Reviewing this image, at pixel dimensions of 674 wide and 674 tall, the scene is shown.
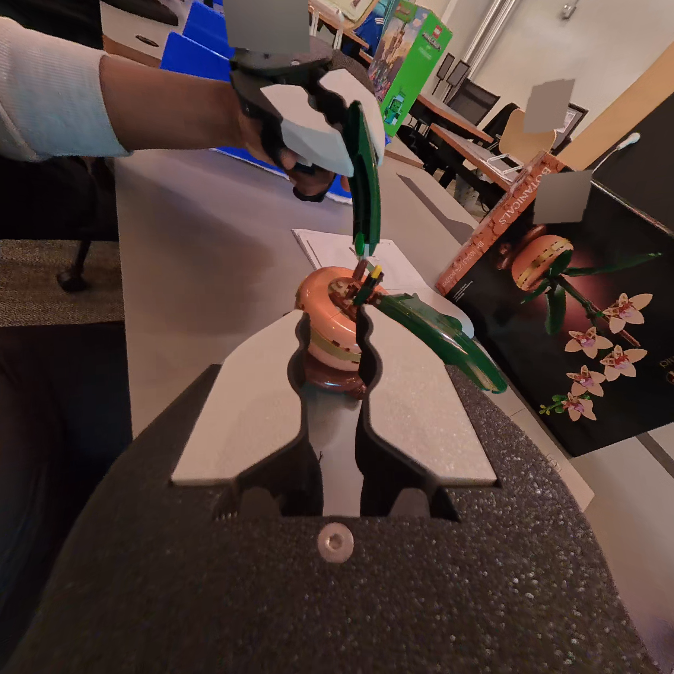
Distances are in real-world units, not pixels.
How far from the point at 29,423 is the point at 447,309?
1.360ft

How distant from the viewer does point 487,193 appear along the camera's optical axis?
185.8 centimetres

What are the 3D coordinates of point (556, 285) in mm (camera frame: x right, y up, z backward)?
(232, 55, -314)

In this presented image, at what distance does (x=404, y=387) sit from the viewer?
0.279 feet

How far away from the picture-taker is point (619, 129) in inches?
14.34

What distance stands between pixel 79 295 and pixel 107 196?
0.813 meters

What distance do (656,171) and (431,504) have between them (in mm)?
491

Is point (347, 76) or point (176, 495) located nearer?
point (176, 495)

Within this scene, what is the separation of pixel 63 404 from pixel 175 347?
15.6 cm

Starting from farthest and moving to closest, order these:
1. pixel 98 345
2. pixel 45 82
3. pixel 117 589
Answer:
pixel 98 345, pixel 45 82, pixel 117 589

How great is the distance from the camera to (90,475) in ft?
0.862

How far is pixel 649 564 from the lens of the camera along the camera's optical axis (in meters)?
0.270

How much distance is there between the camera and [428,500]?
64 mm

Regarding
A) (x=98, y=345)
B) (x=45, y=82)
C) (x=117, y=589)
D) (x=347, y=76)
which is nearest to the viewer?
(x=117, y=589)

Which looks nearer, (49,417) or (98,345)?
(49,417)

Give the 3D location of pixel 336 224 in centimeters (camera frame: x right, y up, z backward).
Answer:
(0.1, 16.1, -42.7)

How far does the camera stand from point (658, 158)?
337 mm

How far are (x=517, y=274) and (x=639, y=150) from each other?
0.208 meters

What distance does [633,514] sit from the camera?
30.6cm

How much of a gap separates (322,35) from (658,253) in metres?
5.708

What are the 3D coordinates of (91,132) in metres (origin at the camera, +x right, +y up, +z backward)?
(-0.211, 0.177, -0.259)

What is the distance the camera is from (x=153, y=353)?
0.199 meters
